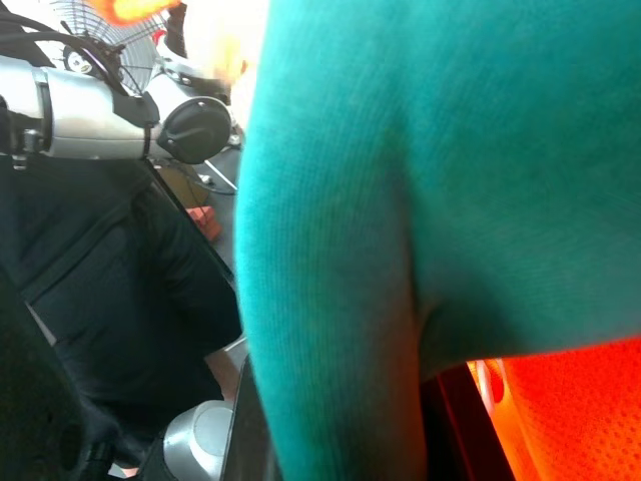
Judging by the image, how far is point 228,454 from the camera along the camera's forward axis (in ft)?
0.202

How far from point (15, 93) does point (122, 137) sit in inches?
2.95

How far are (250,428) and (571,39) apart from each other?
0.070m

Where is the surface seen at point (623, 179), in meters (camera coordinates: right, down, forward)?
(0.043, -0.008, 0.054)

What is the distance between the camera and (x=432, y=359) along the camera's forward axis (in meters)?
0.064

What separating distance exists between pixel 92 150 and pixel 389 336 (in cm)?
33.9

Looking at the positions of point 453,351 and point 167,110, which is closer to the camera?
point 453,351

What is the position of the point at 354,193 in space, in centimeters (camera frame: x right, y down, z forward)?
(0.5, -0.6, 5.3)

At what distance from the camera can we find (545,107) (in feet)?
0.171

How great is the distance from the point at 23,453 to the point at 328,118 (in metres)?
0.256

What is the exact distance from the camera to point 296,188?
5.2 centimetres

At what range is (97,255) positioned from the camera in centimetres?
61.6

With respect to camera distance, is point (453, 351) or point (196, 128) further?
point (196, 128)

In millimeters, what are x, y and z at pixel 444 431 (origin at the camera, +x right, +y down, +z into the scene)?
(20, 30, 61)

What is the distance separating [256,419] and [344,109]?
0.048m

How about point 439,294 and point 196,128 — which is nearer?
point 439,294

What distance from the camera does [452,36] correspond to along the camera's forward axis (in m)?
0.049

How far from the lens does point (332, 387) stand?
0.173 ft

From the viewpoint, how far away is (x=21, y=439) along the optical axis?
20.8cm

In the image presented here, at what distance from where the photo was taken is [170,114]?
0.337m

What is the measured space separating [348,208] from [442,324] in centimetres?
2.5
